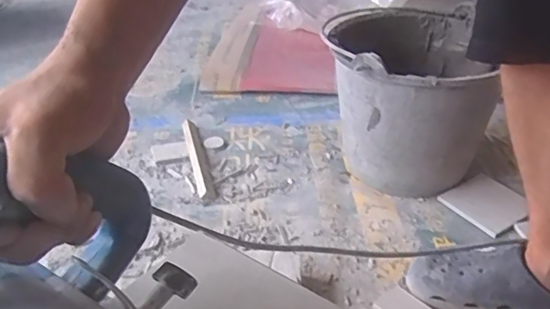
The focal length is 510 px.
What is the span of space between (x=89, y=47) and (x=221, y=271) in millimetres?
202

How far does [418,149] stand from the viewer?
81.2cm

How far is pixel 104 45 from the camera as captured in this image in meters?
0.30

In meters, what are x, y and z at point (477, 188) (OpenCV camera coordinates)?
(0.353, 0.060, 0.889)

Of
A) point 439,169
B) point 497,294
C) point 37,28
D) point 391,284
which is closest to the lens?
point 497,294

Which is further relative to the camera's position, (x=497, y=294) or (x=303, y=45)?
(x=303, y=45)

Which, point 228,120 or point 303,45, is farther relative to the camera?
point 303,45

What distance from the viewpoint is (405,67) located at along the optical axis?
3.286 feet

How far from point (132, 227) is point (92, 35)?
126mm

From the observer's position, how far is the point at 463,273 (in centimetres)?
67.8

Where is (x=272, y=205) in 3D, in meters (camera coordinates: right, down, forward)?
(-0.004, 0.088, 0.877)

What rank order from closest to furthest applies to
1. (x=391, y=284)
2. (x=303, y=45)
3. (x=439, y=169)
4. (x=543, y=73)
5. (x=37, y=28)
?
1. (x=543, y=73)
2. (x=391, y=284)
3. (x=439, y=169)
4. (x=303, y=45)
5. (x=37, y=28)

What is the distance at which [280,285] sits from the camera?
0.40 metres

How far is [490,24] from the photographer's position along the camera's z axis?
0.47 meters

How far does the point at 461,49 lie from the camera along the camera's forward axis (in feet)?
3.17

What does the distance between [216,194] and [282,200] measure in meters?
0.12

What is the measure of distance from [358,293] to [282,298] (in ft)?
1.16

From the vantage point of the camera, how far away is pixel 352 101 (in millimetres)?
842

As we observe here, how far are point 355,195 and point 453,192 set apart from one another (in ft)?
0.56

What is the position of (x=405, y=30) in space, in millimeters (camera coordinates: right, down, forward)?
(252, -240, 987)

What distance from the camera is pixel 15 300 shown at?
10.64 inches

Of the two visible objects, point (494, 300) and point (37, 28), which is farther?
point (37, 28)

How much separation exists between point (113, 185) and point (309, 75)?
3.295ft
